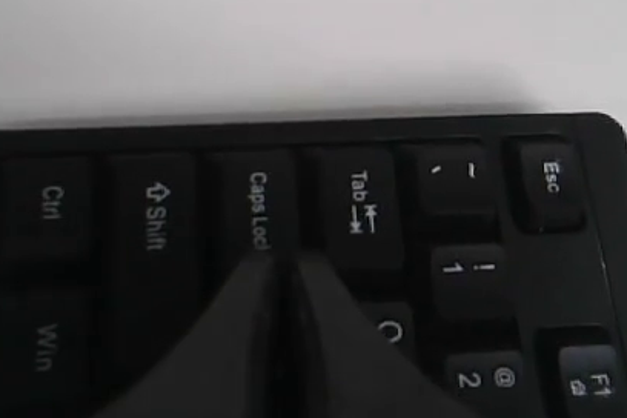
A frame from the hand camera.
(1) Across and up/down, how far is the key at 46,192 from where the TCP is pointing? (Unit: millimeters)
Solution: Left: 42 millimeters / up: 15 millimeters.
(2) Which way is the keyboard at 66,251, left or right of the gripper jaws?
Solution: Left.
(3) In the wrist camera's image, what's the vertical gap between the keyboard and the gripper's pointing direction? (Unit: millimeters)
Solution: Up: 7 millimeters.
